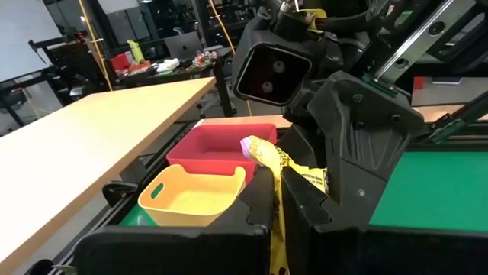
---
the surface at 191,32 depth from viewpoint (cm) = 210.9
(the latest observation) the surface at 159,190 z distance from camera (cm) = 39.7
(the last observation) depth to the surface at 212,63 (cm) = 177.1
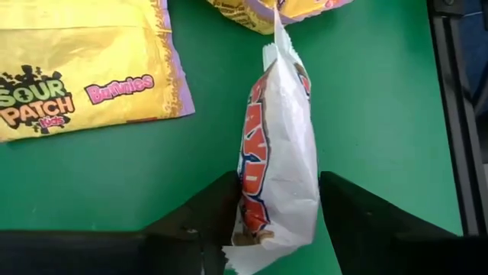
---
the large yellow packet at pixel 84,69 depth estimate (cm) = 8.8
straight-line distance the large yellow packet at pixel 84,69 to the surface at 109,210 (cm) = 5.4
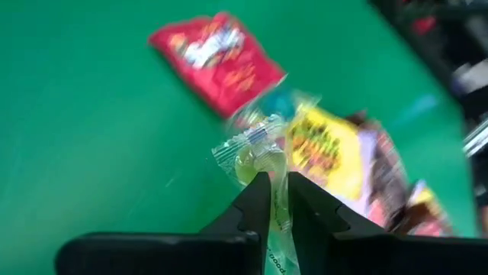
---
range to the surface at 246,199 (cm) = 7.6
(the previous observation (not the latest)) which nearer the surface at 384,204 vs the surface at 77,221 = surface at 384,204
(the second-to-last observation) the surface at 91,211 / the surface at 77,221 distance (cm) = 0.6
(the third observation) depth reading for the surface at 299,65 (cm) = 23.4
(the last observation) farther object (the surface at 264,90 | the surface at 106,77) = surface at 264,90
